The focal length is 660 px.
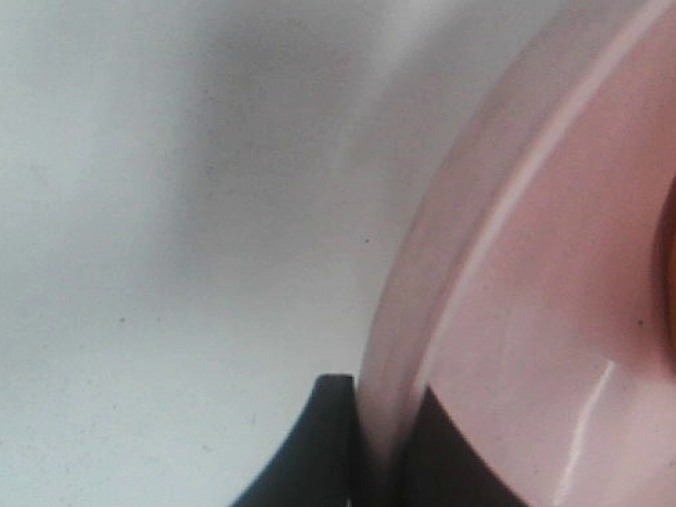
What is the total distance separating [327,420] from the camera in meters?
0.097

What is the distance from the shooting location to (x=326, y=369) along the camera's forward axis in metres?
0.207

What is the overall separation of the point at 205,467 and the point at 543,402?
115 millimetres

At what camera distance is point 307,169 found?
0.605 feet

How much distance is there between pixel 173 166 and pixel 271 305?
0.049 meters

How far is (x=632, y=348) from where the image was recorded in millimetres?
127

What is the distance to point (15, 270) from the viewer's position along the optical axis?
163mm

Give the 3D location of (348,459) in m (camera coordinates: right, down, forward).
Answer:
(0.002, 0.029, 0.092)

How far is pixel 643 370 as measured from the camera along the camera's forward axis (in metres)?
0.130

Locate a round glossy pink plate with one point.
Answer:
(541, 289)

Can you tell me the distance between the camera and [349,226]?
0.195 meters

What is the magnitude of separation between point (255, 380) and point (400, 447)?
0.368ft

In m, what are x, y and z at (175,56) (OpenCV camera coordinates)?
(-0.039, -0.048, 0.162)

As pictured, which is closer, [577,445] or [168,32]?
[577,445]

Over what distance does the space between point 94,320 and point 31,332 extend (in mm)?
15

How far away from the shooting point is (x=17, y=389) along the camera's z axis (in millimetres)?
172

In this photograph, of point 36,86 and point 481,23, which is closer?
point 36,86

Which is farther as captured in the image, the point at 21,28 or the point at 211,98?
the point at 211,98
